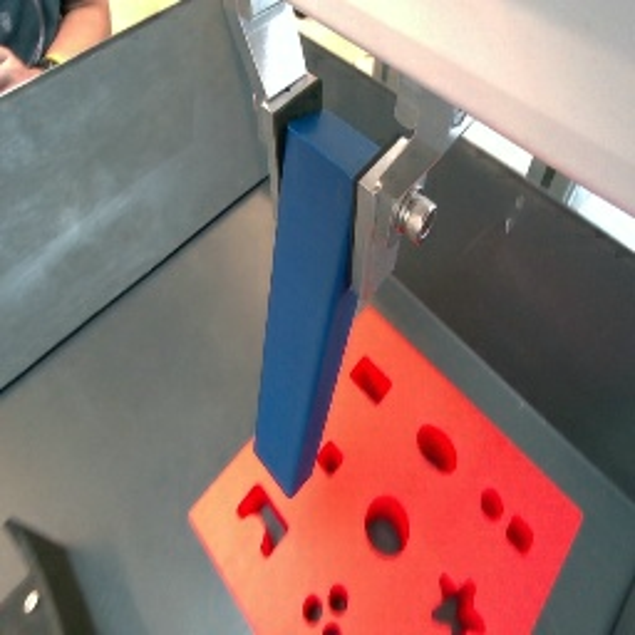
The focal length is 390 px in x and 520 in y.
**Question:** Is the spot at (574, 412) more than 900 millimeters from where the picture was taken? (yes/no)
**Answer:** No

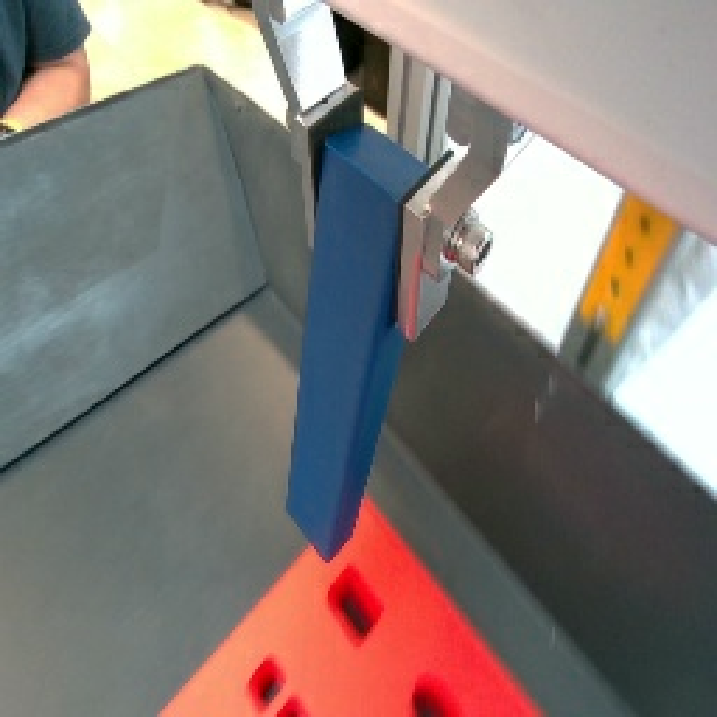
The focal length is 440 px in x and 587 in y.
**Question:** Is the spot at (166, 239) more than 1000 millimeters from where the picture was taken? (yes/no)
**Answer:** No

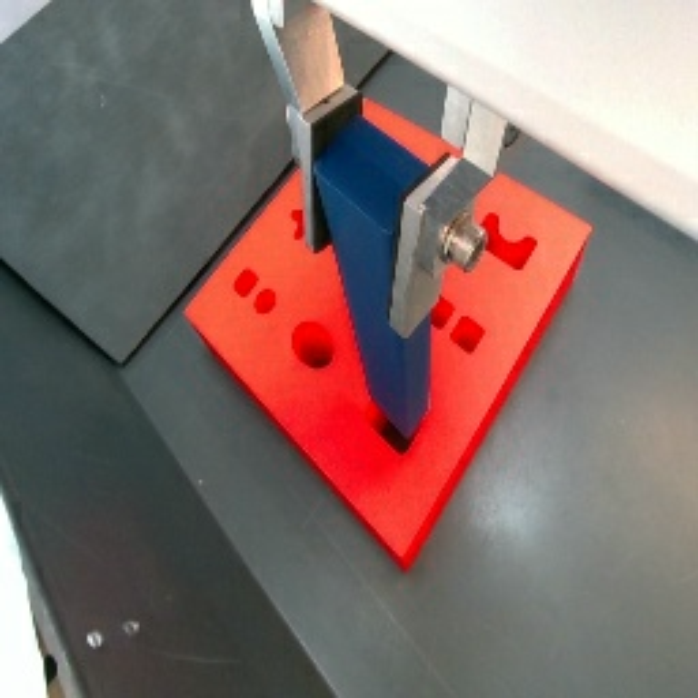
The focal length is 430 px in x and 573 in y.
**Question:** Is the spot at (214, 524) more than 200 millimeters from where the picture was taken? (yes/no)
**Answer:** Yes

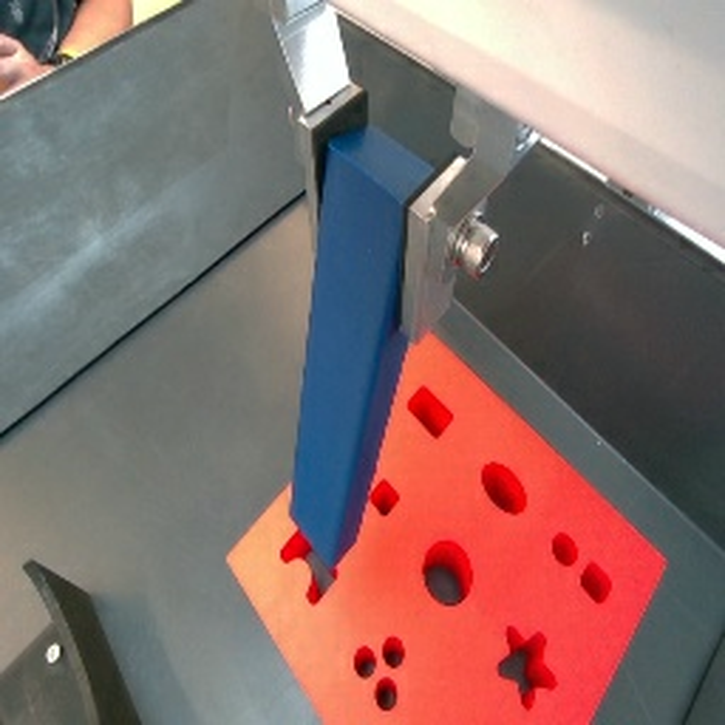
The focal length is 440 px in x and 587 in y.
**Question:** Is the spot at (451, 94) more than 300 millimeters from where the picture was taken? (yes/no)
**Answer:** Yes

